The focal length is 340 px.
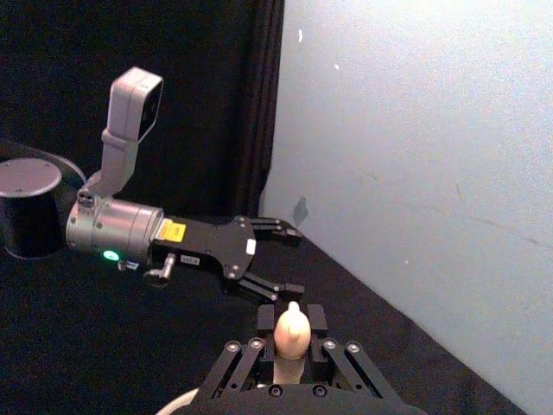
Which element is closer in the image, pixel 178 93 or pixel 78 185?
pixel 78 185

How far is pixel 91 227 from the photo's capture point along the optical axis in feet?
0.999

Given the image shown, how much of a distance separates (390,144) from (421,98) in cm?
8.6

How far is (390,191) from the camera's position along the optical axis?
1.812 ft

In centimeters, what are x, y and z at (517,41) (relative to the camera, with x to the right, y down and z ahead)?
(27.2, -18.6, 37.9)

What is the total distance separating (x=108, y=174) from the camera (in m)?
0.279

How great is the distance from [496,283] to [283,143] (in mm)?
616

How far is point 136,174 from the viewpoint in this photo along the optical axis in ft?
2.898

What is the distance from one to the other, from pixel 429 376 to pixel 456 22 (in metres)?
0.449

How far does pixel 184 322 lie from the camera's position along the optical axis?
1.400ft

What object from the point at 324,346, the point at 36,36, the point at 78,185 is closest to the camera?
the point at 324,346

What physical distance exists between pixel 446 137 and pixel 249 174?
60.2 centimetres

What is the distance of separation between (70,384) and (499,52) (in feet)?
1.899

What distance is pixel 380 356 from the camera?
41.8cm

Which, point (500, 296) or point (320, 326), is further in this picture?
point (500, 296)

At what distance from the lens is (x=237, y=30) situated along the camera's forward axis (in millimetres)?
890

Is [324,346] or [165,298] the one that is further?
[165,298]

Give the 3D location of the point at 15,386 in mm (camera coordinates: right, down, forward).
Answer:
(-235, 161, 305)

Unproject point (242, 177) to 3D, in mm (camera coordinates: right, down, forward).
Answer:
(-92, -85, 971)

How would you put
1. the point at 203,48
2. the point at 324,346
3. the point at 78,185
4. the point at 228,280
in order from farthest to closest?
the point at 203,48
the point at 78,185
the point at 228,280
the point at 324,346

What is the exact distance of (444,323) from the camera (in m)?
0.459

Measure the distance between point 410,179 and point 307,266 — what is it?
243 millimetres

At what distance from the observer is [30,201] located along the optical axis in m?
0.289
